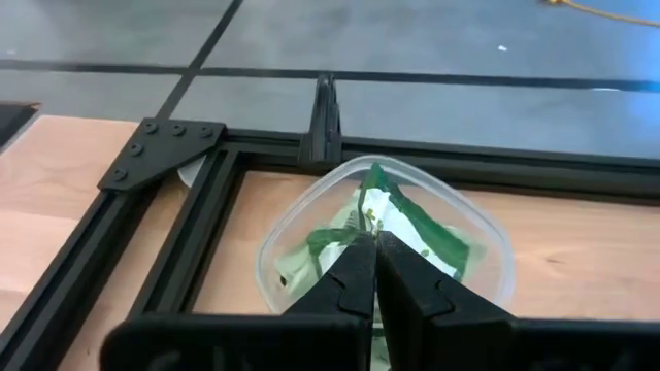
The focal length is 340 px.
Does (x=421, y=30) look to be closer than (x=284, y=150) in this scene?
No

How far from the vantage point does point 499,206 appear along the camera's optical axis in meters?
0.201

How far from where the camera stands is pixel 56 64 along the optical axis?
5.835 ft

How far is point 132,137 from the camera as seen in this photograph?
22.0cm

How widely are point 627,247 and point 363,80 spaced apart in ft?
4.876

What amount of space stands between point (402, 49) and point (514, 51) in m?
0.553

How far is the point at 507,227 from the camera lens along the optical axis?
0.630 feet

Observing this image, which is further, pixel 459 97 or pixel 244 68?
pixel 244 68

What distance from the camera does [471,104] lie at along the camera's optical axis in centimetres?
143.0

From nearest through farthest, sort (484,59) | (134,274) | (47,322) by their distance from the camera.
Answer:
1. (47,322)
2. (134,274)
3. (484,59)

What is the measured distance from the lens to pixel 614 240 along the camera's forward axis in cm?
18.4

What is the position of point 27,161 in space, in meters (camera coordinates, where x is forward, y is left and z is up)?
(0.246, 0.228, 0.021)

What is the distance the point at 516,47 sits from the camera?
1668 mm

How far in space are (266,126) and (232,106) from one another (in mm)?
217

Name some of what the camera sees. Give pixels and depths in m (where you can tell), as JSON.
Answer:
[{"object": "clear plastic cup", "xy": [278, 242]}, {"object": "green-and-white sachet", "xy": [397, 214]}, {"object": "corner bracket", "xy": [165, 149], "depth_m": 0.212}]

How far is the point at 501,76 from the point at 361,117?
2.325 feet

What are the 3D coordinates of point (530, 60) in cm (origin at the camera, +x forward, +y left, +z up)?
(160.6, -96.1, 62.5)

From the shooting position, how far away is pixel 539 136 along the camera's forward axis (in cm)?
130.7
